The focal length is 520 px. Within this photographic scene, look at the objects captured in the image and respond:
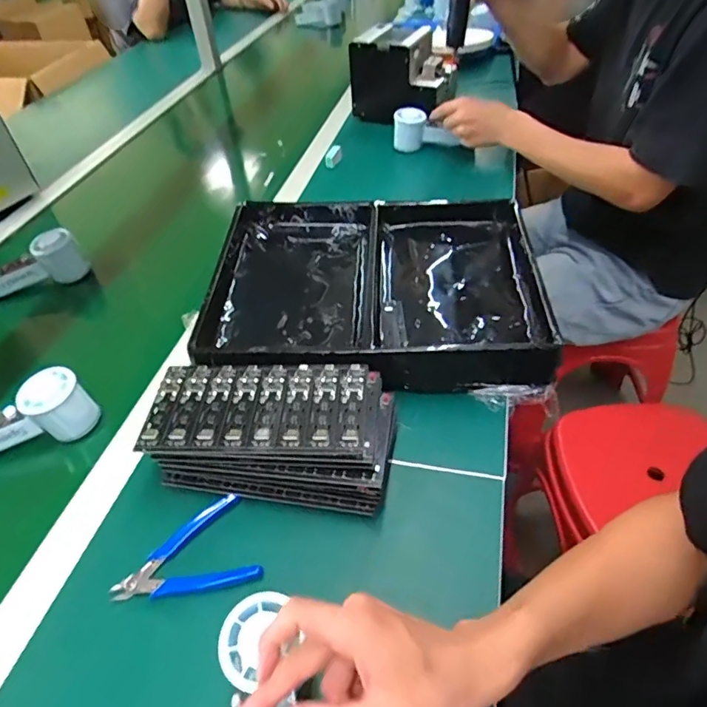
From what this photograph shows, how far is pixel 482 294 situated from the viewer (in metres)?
0.588

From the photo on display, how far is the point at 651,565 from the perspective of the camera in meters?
0.348

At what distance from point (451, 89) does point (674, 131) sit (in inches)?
17.50

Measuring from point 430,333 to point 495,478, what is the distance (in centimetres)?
17.3

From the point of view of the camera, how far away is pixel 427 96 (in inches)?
39.44

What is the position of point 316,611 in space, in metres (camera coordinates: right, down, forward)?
(-0.021, 0.146, 0.292)

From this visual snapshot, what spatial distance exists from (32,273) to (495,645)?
75.1 centimetres

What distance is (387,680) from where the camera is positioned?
28.1 centimetres

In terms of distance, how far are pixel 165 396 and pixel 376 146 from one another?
0.831 metres

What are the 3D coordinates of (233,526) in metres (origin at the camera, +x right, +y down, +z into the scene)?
(-0.105, 0.152, 0.451)

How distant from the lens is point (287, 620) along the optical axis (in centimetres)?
29.1

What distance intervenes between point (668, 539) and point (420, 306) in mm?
326

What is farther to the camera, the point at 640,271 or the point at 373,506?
the point at 640,271

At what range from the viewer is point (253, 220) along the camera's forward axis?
69.5 centimetres

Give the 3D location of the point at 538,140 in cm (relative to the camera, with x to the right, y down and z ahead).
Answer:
(29.7, -34.4, 83.0)

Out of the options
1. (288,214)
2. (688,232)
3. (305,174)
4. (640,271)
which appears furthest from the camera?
(305,174)

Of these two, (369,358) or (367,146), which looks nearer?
(369,358)

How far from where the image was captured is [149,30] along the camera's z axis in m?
1.785

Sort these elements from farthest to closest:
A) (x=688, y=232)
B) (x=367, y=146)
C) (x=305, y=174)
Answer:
(x=305, y=174)
(x=367, y=146)
(x=688, y=232)

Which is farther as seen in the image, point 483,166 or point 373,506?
point 483,166

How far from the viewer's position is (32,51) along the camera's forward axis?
182.3 centimetres

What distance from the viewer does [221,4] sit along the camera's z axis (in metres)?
2.173

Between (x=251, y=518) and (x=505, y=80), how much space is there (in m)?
1.075
